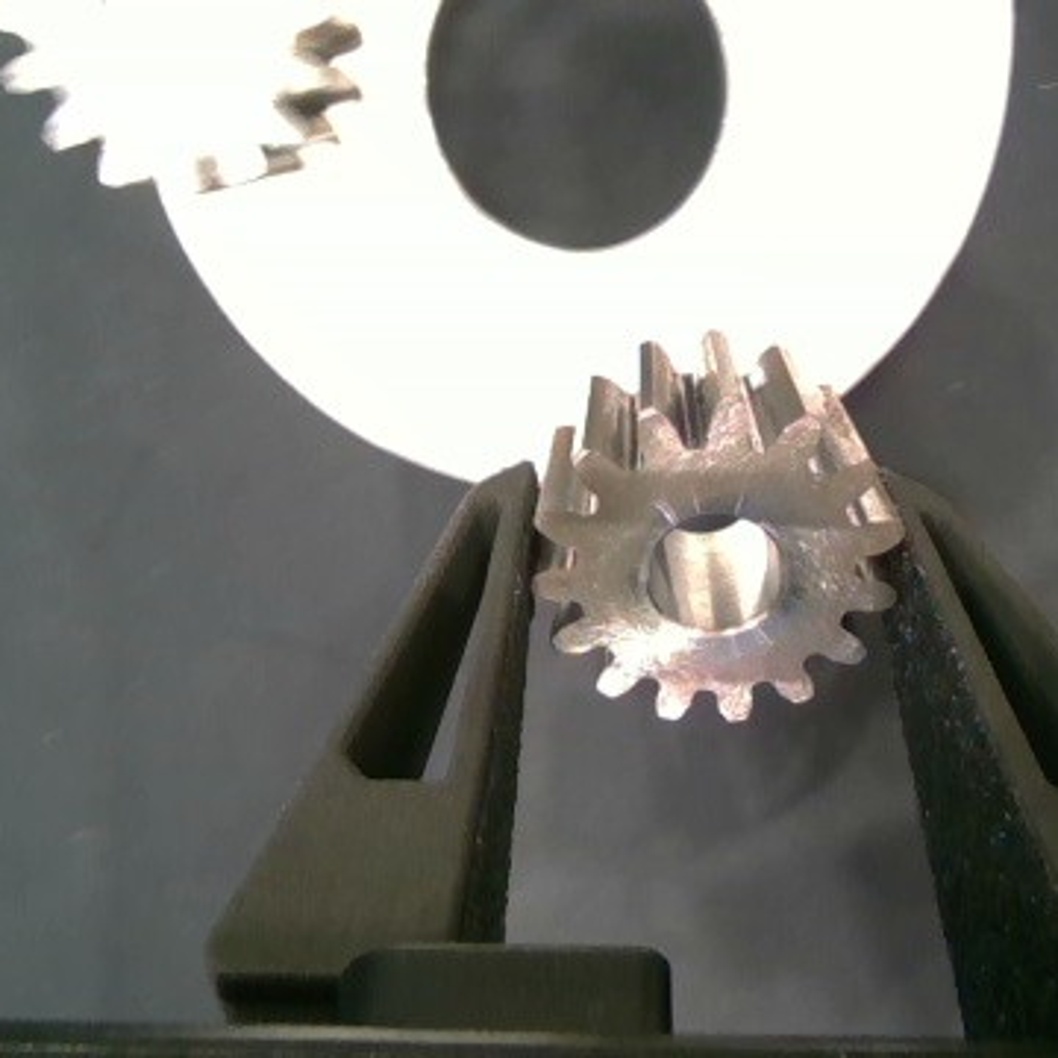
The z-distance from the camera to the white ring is 0.159 metres.
